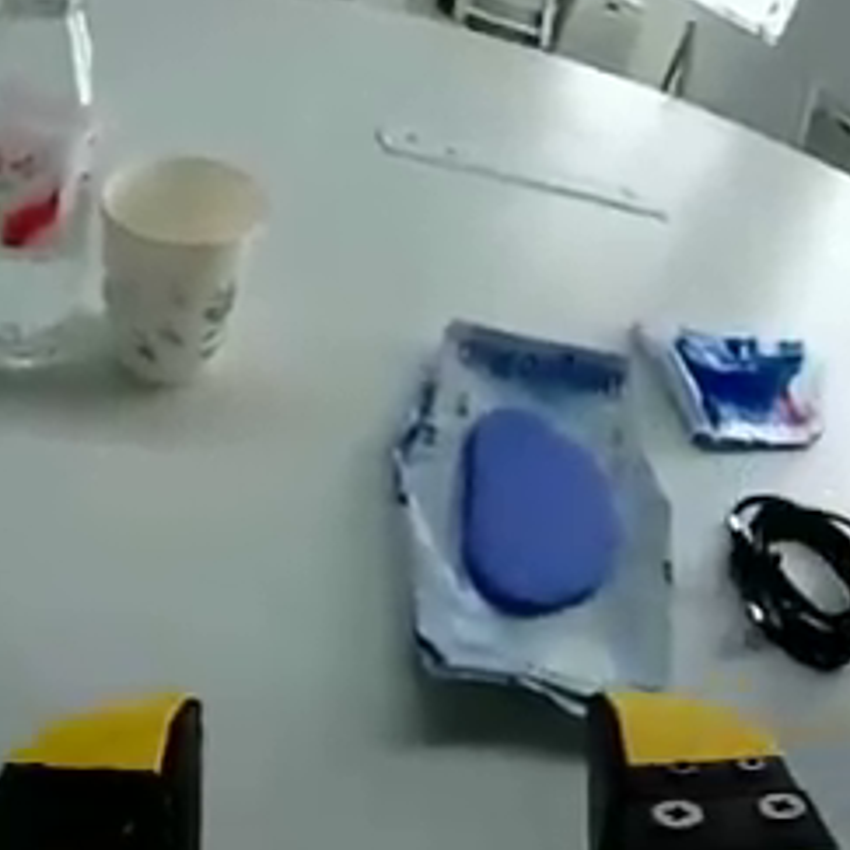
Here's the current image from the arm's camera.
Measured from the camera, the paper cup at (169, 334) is 27.9 cm away.
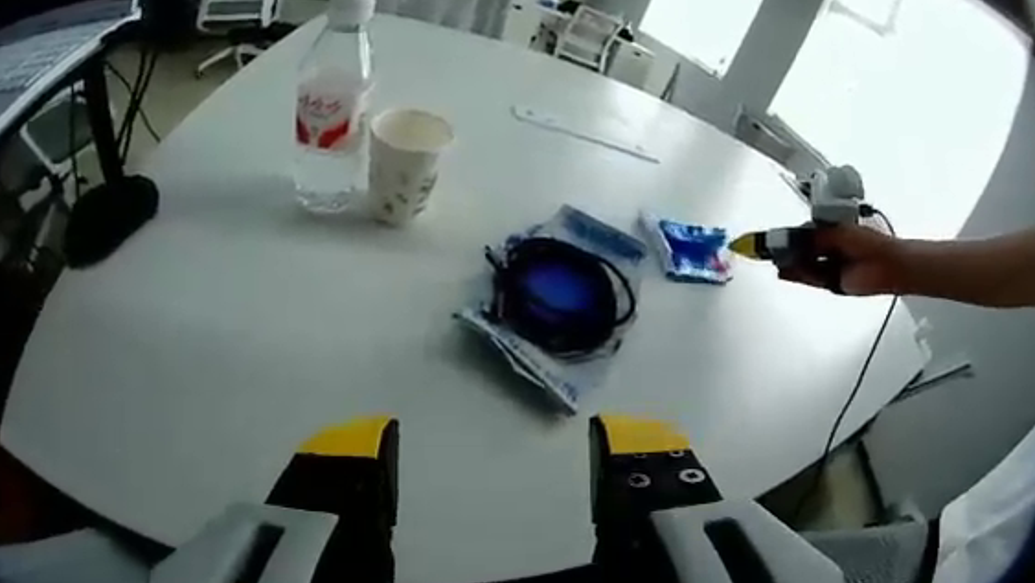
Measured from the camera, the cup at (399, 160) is 26.3 cm away.
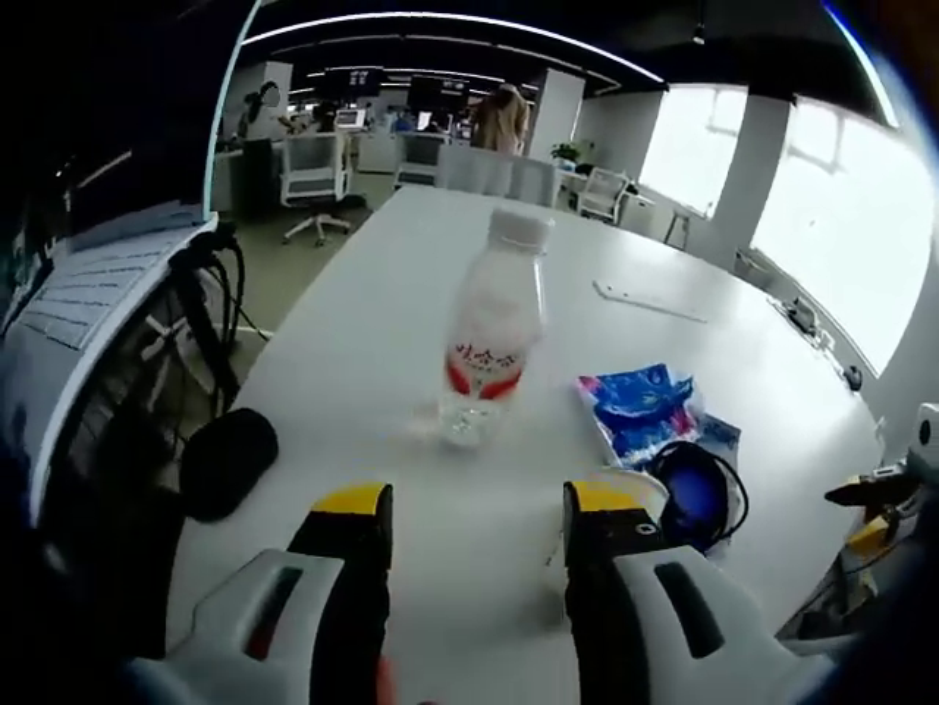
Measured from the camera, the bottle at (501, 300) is 15.5 cm away.
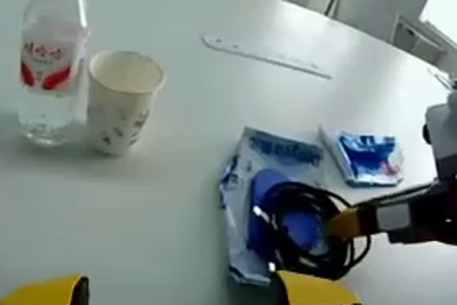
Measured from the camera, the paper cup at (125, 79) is 31.3 cm away.
